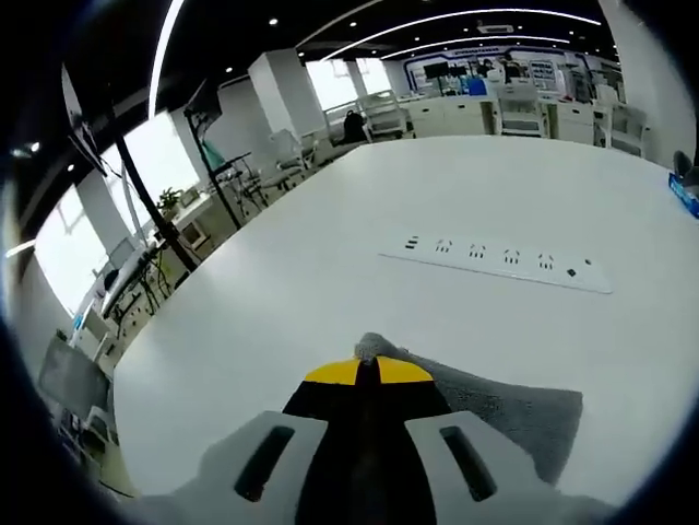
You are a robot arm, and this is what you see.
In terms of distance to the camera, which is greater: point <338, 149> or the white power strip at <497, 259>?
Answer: point <338, 149>
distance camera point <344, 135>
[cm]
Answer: 240.0 centimetres
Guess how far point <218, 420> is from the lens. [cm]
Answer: 16.1 centimetres
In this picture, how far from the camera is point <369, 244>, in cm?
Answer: 32.4 centimetres
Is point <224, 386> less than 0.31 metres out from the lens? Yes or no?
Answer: yes
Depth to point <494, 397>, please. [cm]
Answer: 11.2 centimetres
